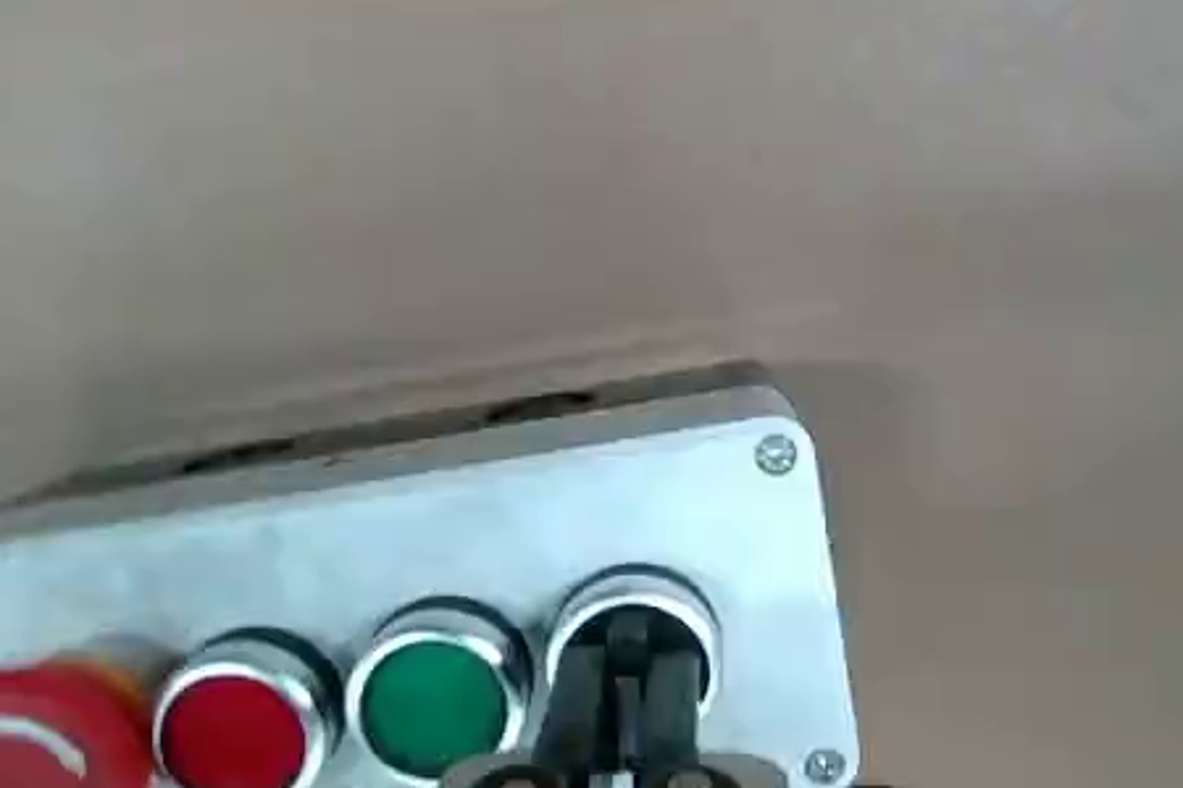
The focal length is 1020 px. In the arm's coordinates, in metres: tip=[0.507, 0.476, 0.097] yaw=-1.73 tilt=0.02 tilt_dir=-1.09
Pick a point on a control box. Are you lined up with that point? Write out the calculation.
Control box: at (374, 542)
Where the gripper would land: (651, 533)
Error right in the picture ≈ -0.044 m
Error up in the picture ≈ 0.019 m
Picture right, in the arm's axes = (cos(yaw), sin(yaw)) = (cos(-1.73), sin(-1.73)) = (-0.159, -0.987)
Picture up, in the arm's axes = (-sin(yaw), cos(yaw)) = (0.987, -0.159)
Move = error right * picture right + error up * picture up = -0.044 * (-0.159, -0.987) + 0.019 * (0.987, -0.159) = (0.026, 0.040) m
Goal = tip + move = (0.507, 0.476) + (0.026, 0.040) = (0.533, 0.516) m
Distance to move = sqrt(0.026^2 + 0.040^2) = 0.048 m
Lined up (within 0.02 m)? 0.048 >= 0.02, so no
